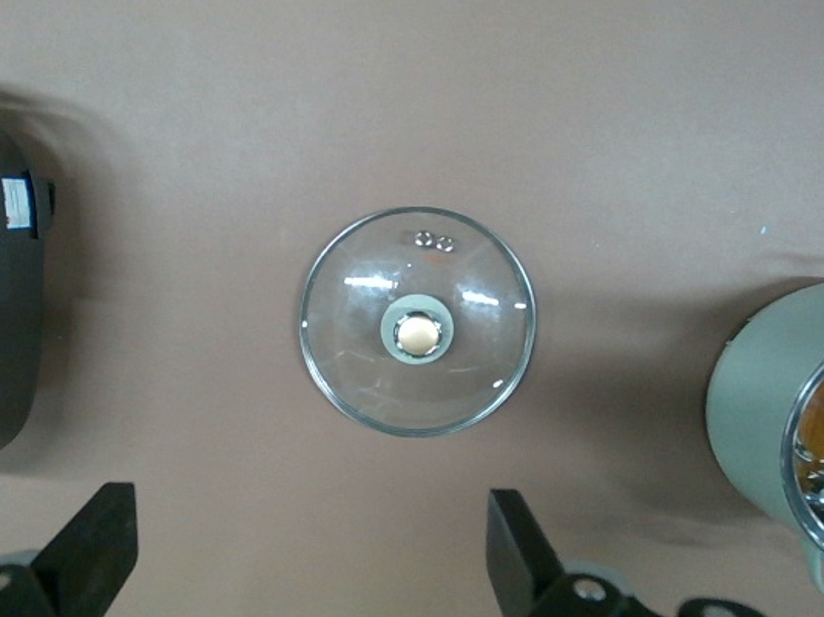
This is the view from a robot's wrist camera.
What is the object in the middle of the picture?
A pot lid
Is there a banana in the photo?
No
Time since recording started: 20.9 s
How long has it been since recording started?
20.9 s
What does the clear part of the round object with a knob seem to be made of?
It seems to be made of glass.
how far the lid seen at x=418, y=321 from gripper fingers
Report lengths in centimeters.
40.8 centimetres.
